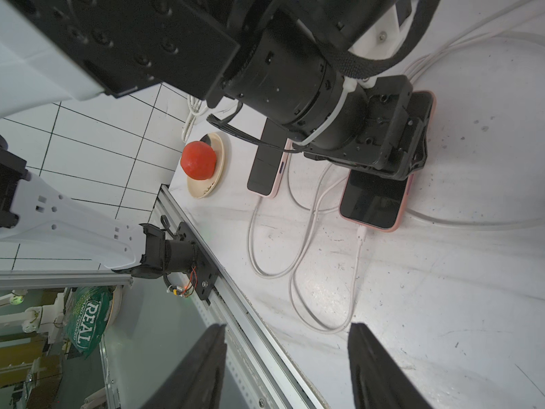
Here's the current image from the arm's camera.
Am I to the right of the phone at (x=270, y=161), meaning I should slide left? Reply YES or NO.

YES

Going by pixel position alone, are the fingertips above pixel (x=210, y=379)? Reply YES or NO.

YES

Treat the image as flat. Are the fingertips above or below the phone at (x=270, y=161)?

below

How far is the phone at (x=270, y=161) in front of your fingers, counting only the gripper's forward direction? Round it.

13 inches

